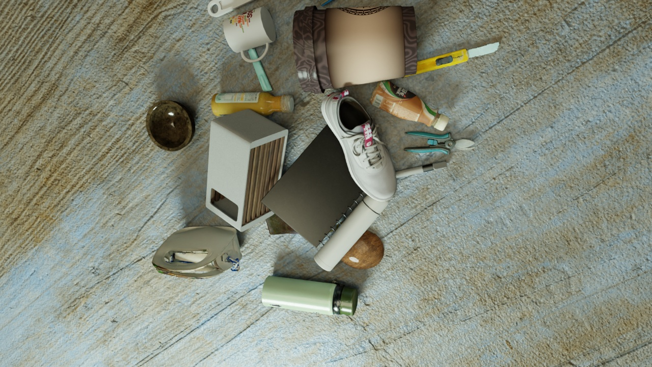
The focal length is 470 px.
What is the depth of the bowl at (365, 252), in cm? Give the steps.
Edge pixels: (378, 237), (351, 267)
Actual size across the line of sight ≈ 9.7 cm
Apparent size = sqrt((378 - 351)^2 + (267 - 237)^2) = 40 px
Distance from the camera = focal length * actual size / apparent size = 470 * 9.7 / 40 = 114.0 cm
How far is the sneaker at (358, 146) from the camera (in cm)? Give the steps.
Edge pixels: (335, 91), (387, 201)
Actual size across the line of sight ≈ 25.4 cm
Apparent size = sqrt((387 - 335)^2 + (201 - 91)^2) = 122 px
Distance from the camera = focal length * actual size / apparent size = 470 * 25.4 / 122 = 97.9 cm
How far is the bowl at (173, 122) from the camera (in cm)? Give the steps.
Edge pixels: (169, 100), (169, 151)
Actual size across the line of sight ≈ 12.3 cm
Apparent size = 151 - 100 = 51 px
Distance from the camera = focal length * actual size / apparent size = 470 * 12.3 / 51 = 113.4 cm
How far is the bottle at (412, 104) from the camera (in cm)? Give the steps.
Edge pixels: (374, 89), (447, 125)
Actual size across the line of sight ≈ 17.1 cm
Apparent size = sqrt((447 - 374)^2 + (125 - 89)^2) = 81 px
Distance from the camera = focal length * actual size / apparent size = 470 * 17.1 / 81 = 99.2 cm
